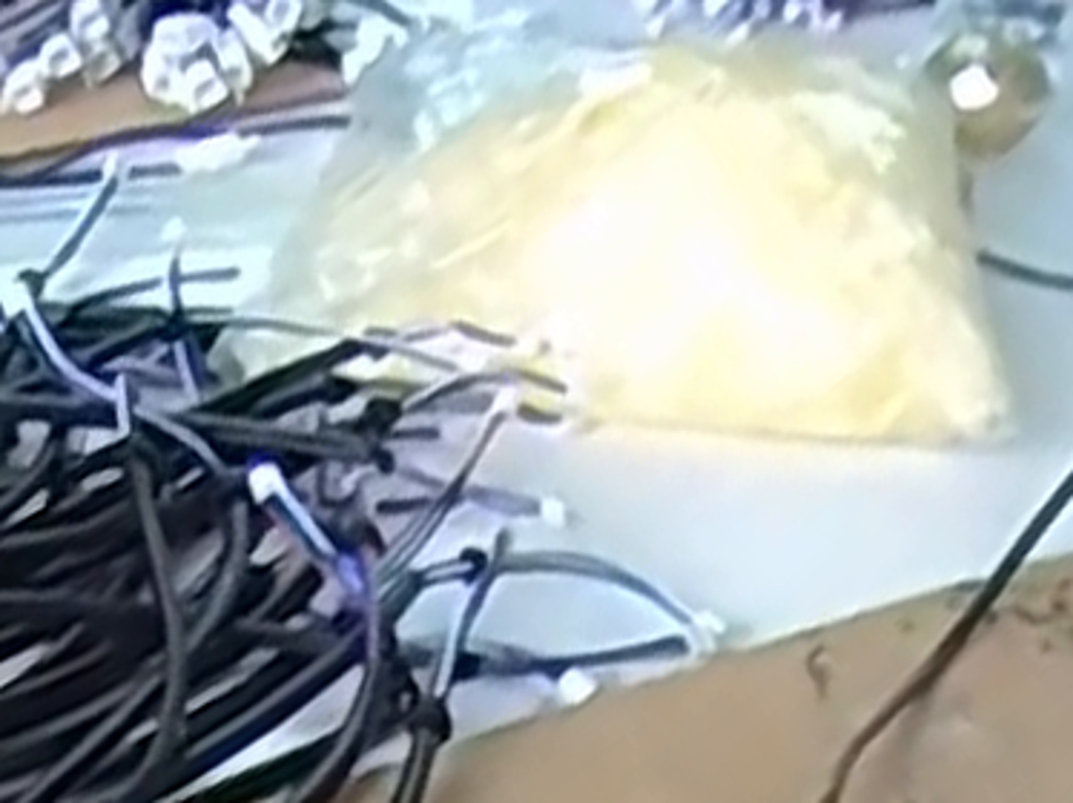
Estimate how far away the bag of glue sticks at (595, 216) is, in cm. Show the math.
Opposite edges: (273, 272), (981, 272)
Physical span ~ 24.5 cm
Apparent span = 981 - 273 = 708 px
Focal length ~ 2110 px
Distance = focal length * physical span / apparent span = 2110 * 24.5 / 708 = 73.0 cm
